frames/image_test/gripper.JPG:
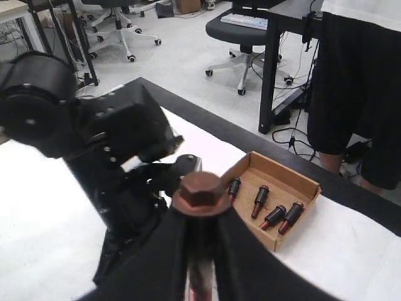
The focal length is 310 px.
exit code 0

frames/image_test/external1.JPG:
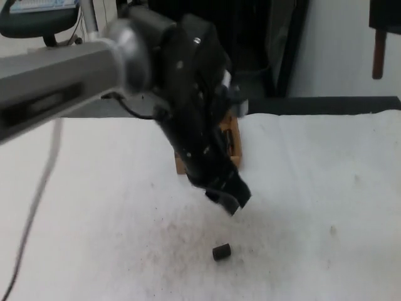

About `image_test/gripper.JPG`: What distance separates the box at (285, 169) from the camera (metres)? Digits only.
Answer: 0.626
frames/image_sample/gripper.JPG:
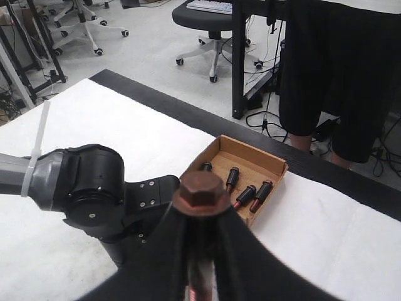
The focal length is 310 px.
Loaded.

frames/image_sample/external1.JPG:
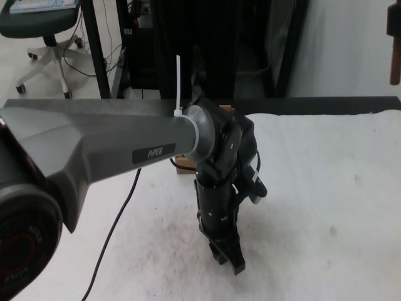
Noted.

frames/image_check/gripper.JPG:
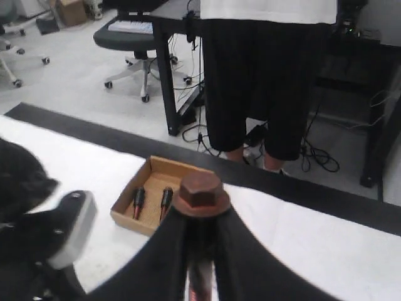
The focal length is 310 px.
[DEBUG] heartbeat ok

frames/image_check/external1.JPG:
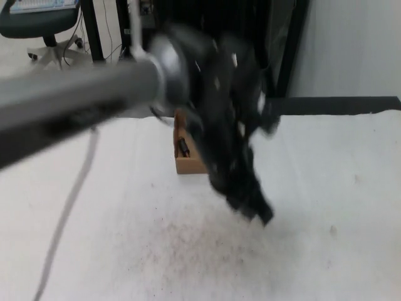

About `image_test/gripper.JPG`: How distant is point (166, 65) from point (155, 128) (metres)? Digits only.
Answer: 2.332
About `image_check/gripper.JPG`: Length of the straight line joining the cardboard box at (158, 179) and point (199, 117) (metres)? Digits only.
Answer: 1.338
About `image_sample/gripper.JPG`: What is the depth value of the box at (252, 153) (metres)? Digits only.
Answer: 0.644
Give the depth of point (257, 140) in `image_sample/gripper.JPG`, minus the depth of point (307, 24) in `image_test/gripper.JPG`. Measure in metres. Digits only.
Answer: -0.535
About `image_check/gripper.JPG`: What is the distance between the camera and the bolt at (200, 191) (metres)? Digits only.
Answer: 0.098
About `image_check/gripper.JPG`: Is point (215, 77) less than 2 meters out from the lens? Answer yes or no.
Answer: Yes.
